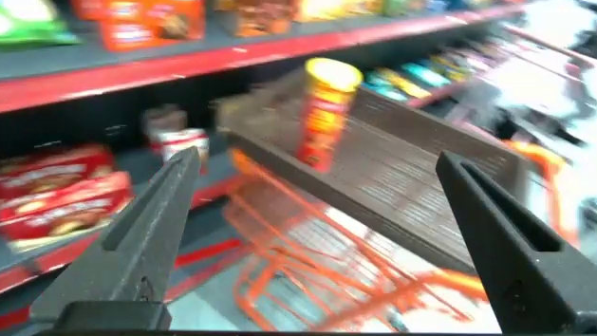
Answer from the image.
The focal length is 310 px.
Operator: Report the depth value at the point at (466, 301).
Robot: It's 48.4 centimetres away.
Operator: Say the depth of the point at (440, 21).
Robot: 112.8 centimetres or so.
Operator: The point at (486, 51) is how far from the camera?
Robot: The point at (486, 51) sits about 197.2 centimetres away.
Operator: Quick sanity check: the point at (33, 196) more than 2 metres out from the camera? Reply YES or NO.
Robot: NO.
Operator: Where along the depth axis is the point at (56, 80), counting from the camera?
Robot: Approximately 49.3 centimetres.
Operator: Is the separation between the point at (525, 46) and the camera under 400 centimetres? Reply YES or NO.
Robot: YES.
